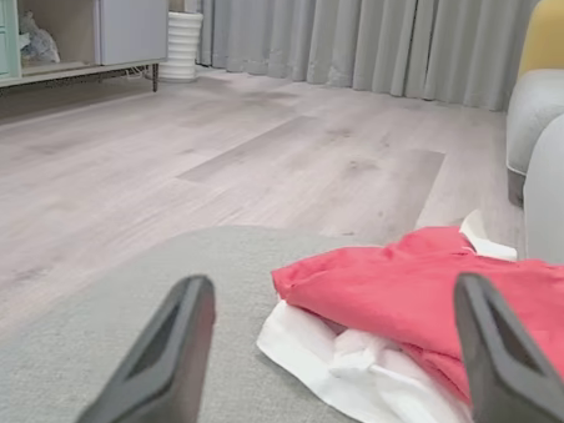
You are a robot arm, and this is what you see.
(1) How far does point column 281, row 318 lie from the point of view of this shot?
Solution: 33.3 cm.
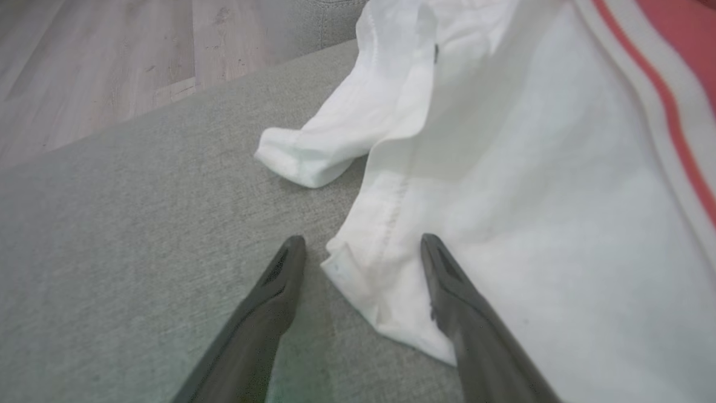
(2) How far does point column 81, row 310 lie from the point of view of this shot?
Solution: 10.9 cm.
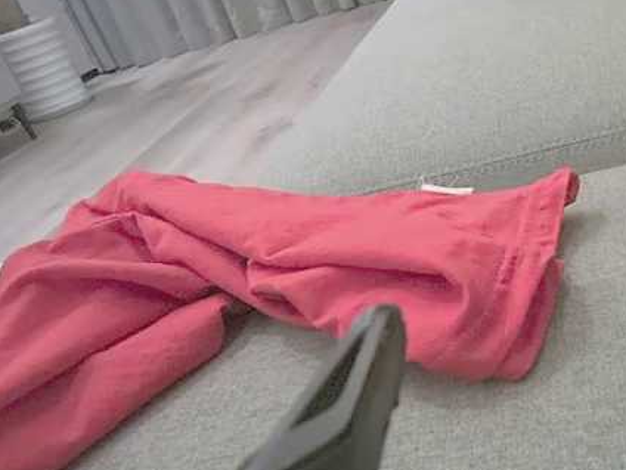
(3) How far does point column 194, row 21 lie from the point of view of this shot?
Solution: 391.4 cm.
